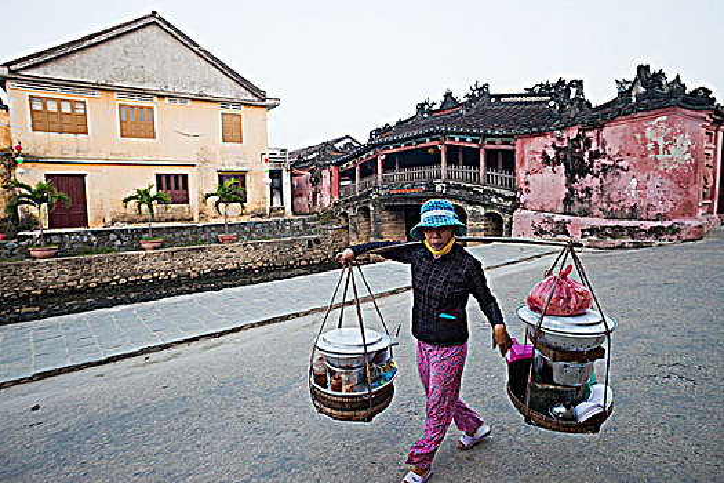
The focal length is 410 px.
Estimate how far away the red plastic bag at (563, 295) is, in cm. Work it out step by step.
Opposite edges: (526, 298), (592, 298)
Physical span ≈ 38.0 cm
Apparent span = 592 − 526 = 66 px
Distance from the camera = focal length × physical span ÷ apparent span = 410 × 38.0 ÷ 66 = 236.1 cm
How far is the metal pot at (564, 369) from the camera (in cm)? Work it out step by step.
Opposite edges: (533, 364), (596, 378)
Physical span ≈ 36.2 cm
Apparent span = √((596 − 533)² + (378 − 364)²) = 65 px
Distance from the camera = focal length × physical span ÷ apparent span = 410 × 36.2 ÷ 65 = 228.3 cm
